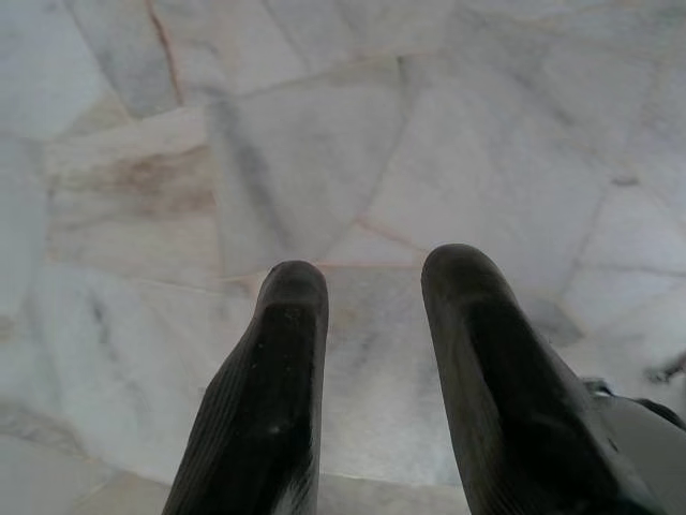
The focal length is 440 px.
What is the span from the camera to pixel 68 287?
80.8cm

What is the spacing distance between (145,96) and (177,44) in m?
0.110

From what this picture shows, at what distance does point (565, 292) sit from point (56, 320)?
87.3cm

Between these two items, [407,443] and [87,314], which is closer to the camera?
[407,443]

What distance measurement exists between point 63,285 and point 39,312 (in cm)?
7.3

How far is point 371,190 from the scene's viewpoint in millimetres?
676

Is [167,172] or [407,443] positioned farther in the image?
[167,172]

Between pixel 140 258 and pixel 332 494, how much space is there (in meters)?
0.507

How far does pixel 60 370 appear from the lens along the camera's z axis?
2.624 ft

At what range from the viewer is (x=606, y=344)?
1.948 feet

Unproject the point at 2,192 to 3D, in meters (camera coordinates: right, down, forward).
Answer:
(-0.672, -0.128, 0.848)

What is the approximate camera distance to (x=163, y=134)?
77.8 cm

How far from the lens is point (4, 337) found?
82.8 centimetres

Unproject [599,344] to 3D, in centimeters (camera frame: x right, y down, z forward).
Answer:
(34.7, 11.9, 59.5)

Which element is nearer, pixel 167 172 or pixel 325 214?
pixel 325 214

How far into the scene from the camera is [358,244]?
0.673 meters

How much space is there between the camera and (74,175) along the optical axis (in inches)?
32.31

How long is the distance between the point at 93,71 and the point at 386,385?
78.6cm

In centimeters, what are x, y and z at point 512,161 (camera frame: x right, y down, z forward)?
(24.4, -14.2, 63.8)

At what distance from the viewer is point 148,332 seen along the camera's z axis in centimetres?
75.4

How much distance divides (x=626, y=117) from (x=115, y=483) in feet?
3.309
